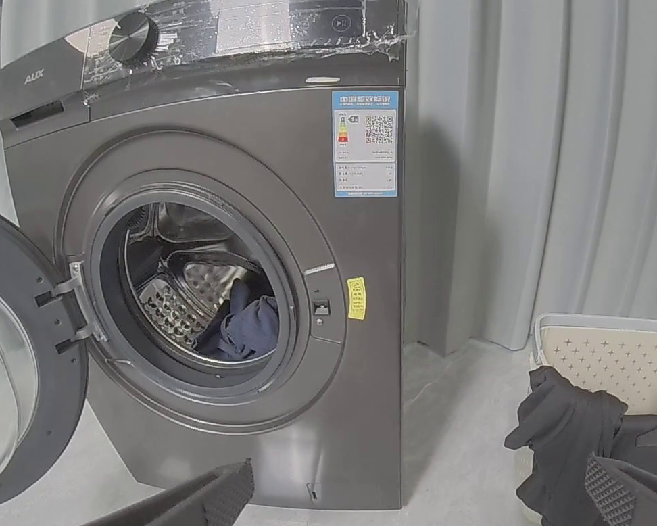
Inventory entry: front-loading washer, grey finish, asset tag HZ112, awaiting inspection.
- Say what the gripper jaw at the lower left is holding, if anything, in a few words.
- Nothing visible
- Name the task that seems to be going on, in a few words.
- Loading or unloading laundry
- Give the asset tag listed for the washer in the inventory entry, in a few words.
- HZ112
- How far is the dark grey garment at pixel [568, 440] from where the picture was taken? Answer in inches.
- 13.7 inches
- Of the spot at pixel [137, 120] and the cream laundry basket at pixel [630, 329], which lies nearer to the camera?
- The spot at pixel [137, 120]
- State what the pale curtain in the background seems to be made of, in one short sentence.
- The curtain seems to be made of fabric.
